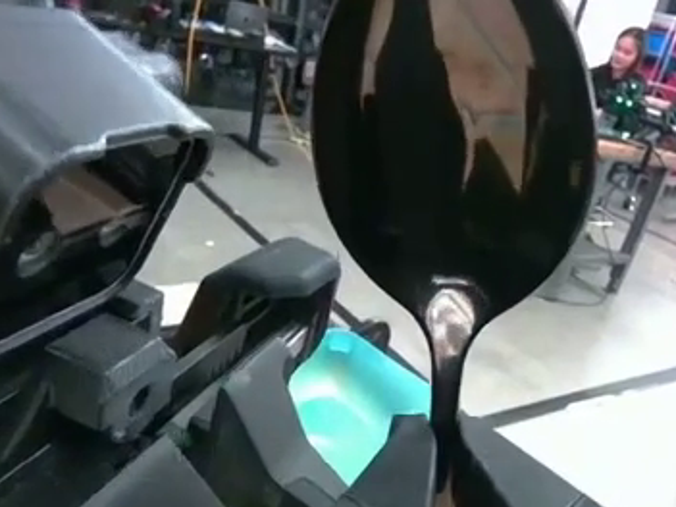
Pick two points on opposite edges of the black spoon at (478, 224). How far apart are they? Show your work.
Real size: about 4.0 cm
Endpoints: (332, 224), (582, 224)
Size in the image = 582 - 332 = 250 px
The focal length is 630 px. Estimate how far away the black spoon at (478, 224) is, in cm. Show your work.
Depth = focal length * real size / size in the image = 630 * 4.0 / 250 = 10.1 cm
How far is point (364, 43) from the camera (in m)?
0.093
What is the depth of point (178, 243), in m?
2.868
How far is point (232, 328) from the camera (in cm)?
16.2
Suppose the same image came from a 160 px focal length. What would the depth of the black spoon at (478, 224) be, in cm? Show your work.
Depth = focal length * real size / size in the image = 160 * 4.0 / 250 = 2.6 cm
